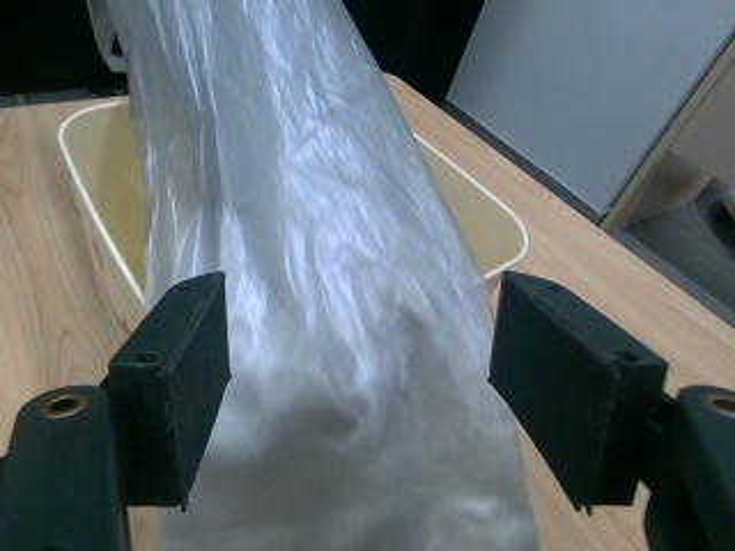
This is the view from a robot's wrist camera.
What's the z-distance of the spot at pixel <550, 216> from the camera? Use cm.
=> 50 cm
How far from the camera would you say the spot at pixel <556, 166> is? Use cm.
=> 164 cm
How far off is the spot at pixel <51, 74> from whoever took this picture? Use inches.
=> 46 in
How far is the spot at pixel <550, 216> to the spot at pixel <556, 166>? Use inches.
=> 49 in
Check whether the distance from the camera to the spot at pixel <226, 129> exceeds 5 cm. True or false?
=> True
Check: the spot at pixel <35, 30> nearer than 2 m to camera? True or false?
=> True
